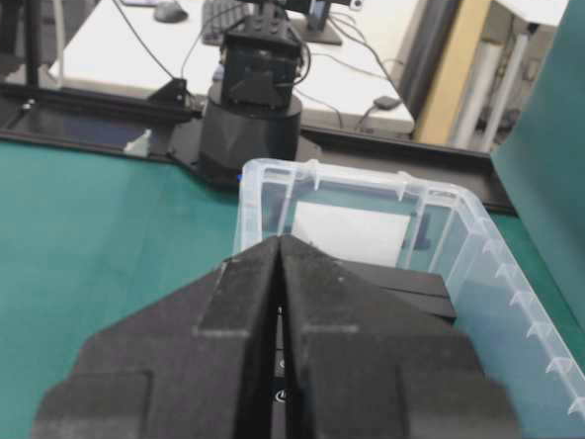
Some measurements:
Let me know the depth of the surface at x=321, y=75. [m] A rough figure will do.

about 1.28 m

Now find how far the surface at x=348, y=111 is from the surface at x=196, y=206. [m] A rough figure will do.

about 0.50 m

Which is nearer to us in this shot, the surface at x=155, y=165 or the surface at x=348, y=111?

the surface at x=155, y=165

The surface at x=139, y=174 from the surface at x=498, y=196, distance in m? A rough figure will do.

about 0.45 m

